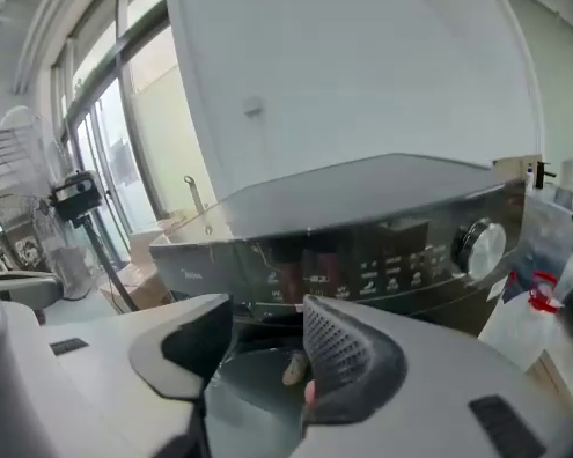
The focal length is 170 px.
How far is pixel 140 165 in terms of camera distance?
4.660 feet

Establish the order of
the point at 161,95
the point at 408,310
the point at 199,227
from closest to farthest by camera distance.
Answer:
the point at 408,310
the point at 199,227
the point at 161,95

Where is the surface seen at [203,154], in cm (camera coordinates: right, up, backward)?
(-51.5, 46.0, -95.0)

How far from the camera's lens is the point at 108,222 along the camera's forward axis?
188.3 cm

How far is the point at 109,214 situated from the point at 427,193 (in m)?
3.156

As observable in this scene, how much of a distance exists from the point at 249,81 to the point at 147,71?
1.414 m

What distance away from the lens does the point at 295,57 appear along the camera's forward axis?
26.21 inches

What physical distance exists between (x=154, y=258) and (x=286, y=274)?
0.847 feet

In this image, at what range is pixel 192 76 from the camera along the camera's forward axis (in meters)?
0.746

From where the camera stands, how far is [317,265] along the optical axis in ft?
0.638

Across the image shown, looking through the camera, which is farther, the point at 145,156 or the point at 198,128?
the point at 145,156

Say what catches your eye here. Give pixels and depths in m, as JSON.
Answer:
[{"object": "control panel", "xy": [391, 268], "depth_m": 0.180}]

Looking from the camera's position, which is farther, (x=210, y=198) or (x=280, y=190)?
(x=210, y=198)

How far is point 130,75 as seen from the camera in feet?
3.362

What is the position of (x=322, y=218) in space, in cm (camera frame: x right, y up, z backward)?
(4.2, 1.2, -20.3)

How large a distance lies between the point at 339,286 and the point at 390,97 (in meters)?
0.997

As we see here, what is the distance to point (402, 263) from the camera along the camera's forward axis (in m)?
0.175

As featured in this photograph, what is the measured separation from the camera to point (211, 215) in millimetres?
378
